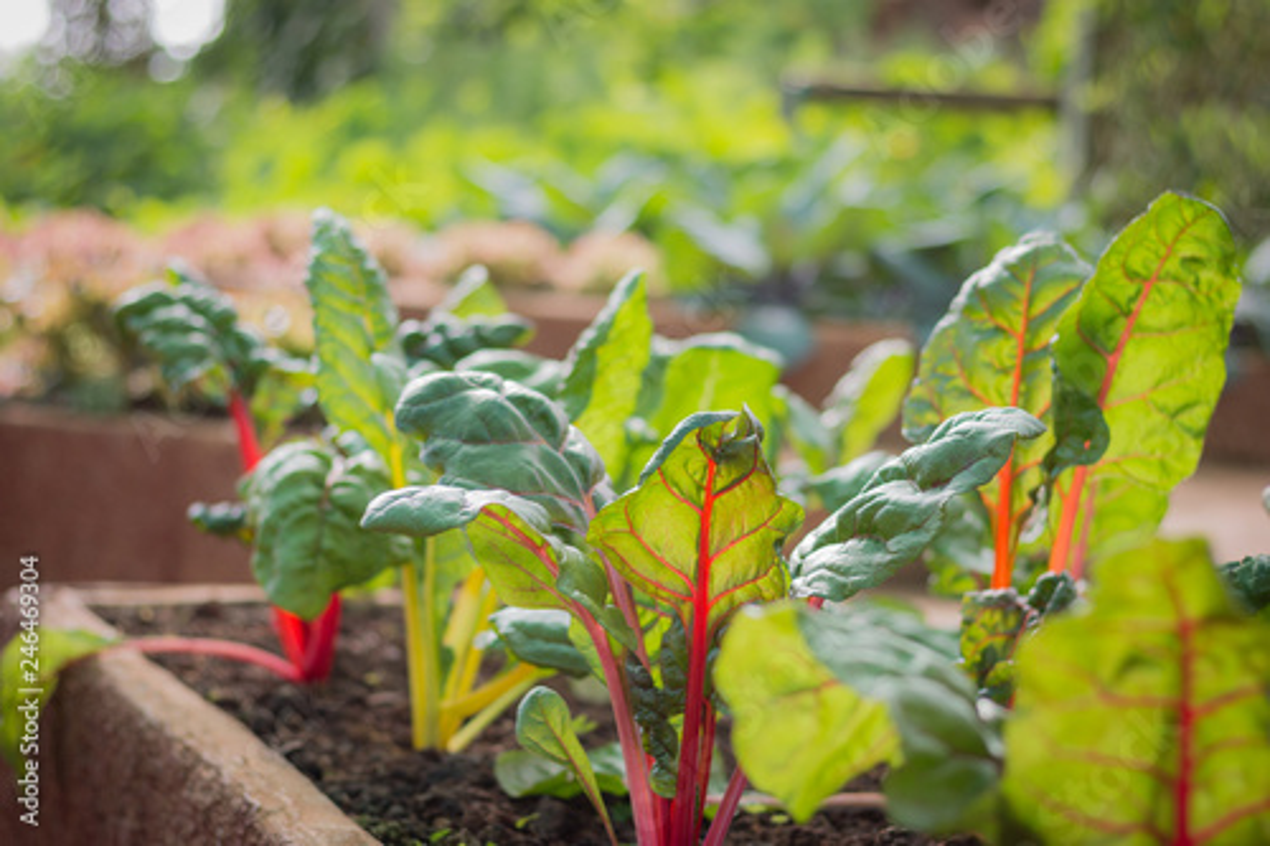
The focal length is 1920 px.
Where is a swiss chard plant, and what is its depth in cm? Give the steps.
Location: (227, 372)
Edge pixels: (171, 275), (328, 671)
Size in the image = √((328 − 171)² + (671 − 275)²) = 426 px
Physical size ≈ 24.4 cm
Depth = focal length × physical size ÷ size in the image = 1920 × 24.4 ÷ 426 = 110.0 cm
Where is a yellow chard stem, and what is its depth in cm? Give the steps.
Location: (417, 633)
Edge pixels: (394, 440), (427, 745)
Size in the image = √((427 − 394)² + (745 − 440)²) = 307 px
Physical size ≈ 16.4 cm
Depth = focal length × physical size ÷ size in the image = 1920 × 16.4 ÷ 307 = 102.6 cm
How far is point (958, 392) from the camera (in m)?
0.914
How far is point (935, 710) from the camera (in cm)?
68.3
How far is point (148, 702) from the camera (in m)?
1.018
